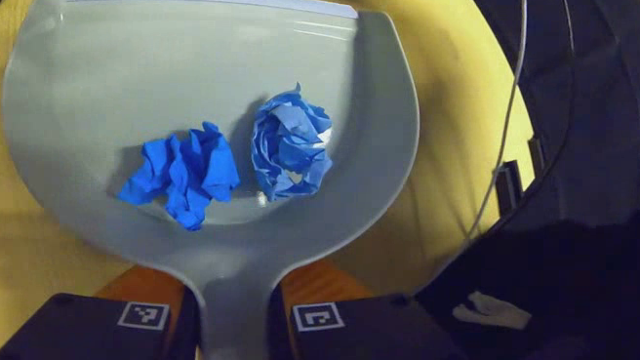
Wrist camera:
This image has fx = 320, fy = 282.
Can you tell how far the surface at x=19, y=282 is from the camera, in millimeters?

100 mm.

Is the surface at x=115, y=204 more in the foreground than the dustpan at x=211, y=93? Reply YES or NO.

YES.

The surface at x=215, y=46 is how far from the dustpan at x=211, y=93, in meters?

0.027 m.

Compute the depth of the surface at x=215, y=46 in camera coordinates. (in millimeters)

133 mm.

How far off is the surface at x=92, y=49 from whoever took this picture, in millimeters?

105 mm.

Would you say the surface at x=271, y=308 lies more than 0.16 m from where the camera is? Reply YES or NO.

NO.

